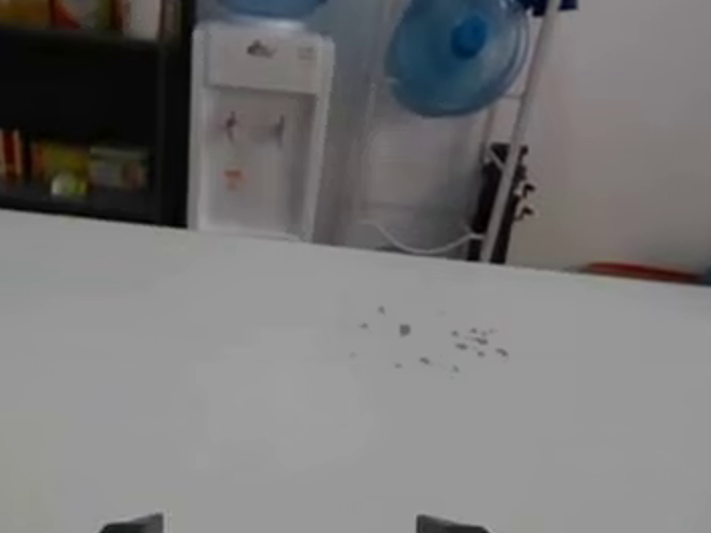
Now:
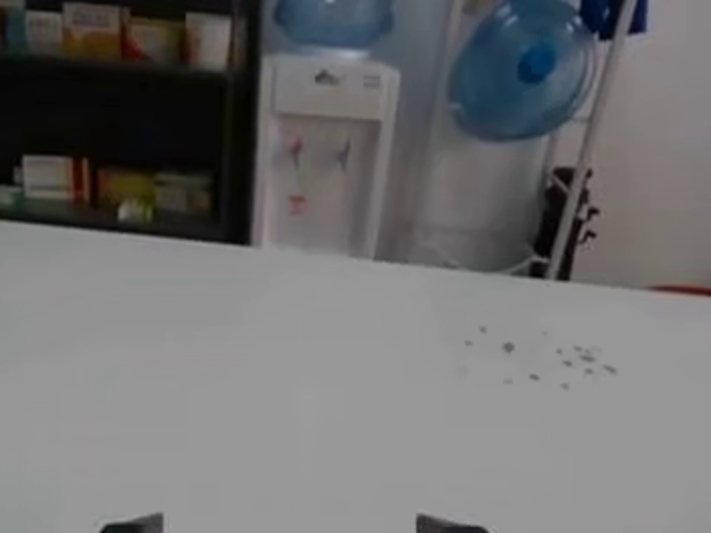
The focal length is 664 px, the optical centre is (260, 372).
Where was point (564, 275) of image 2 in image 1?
[500, 253]
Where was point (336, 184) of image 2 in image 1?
[272, 159]
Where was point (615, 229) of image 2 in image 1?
[550, 205]
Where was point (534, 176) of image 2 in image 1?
[471, 152]
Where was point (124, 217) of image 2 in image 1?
[57, 191]
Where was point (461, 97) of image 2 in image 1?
[397, 71]
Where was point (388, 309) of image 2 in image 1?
[291, 290]
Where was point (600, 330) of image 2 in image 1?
[503, 309]
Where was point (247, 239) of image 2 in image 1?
[184, 220]
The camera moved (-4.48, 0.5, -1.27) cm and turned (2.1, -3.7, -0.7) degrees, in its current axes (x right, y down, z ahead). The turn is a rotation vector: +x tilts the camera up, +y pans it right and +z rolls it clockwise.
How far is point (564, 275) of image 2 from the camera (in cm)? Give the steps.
Same point in image 1: (500, 253)
Lens distortion: small
Corrected for the turn = (500, 253) rotated by (-2.1, 3.7, 0.7) degrees = (549, 278)
Disparity in x = 549 - 564 = -15 px
Pixels from centre = 549 - 260 = 289 px
Depth = (focal length * move right - pixels from centre * move ahead) / disparity = (664 * (-4.48) - 289 * (-1.27)) / (-15) = (-2974.72 - (-367.03)) / (-15) = -2607.69 / (-15) = 173.8 cm
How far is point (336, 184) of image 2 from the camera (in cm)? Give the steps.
Same point in image 1: (272, 159)
Lens distortion: small
Corrected for the turn = (272, 159) rotated by (-2.1, 3.7, 0.7) degrees = (317, 185)
Disparity in x = 317 - 336 = -19 px
Pixels from centre = 317 - 260 = 57 px
Depth = (focal length * move right - pixels from centre * move ahead) / disparity = (664 * (-4.48) - 57 * (-1.27)) / (-19) = (-2974.72 - (-72.39)) / (-19) = -2902.33 / (-19) = 152.8 cm
